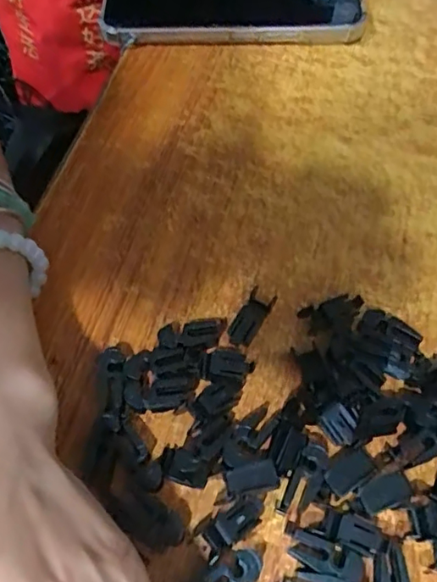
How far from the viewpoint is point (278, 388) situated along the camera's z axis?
9.16 inches

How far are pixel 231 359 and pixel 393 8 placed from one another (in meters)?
0.275

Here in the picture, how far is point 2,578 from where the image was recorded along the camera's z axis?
136mm

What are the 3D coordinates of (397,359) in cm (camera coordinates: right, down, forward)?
(7.6, 2.9, 23.0)

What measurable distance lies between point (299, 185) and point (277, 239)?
3.9 cm

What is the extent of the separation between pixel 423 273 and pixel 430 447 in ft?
0.287

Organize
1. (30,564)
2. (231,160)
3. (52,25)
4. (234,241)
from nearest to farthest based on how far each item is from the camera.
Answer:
(30,564)
(234,241)
(231,160)
(52,25)

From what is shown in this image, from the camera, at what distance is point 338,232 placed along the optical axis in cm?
27.3

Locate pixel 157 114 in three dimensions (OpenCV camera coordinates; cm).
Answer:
(-3.5, -10.2, 30.7)

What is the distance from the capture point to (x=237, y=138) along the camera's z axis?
0.301m

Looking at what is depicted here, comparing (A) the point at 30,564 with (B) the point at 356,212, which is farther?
(B) the point at 356,212

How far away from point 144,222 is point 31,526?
6.36 inches

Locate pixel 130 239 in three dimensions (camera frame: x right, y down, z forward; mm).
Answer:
(-44, -26, 268)

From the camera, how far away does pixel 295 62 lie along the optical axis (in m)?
0.333

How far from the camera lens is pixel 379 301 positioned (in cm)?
25.5

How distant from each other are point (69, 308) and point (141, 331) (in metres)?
0.036

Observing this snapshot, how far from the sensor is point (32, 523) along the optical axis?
5.89 inches

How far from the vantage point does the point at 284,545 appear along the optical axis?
20.3cm

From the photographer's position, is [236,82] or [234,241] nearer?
[234,241]

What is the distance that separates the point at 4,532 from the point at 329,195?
0.215 m

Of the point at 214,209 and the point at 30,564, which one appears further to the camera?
the point at 214,209

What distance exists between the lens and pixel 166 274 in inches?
10.14

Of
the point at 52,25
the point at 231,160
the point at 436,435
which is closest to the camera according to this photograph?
the point at 436,435
